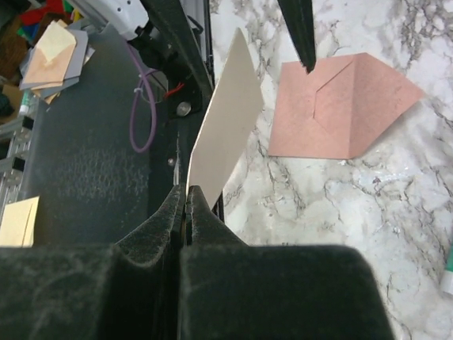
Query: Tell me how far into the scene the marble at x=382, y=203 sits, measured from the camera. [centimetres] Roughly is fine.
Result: Approx. 37 centimetres
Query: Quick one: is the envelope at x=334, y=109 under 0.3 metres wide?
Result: Yes
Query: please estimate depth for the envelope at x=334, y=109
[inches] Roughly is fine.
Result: Approx. 17 inches
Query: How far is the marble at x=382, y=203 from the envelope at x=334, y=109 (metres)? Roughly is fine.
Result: Approx. 0.14 metres
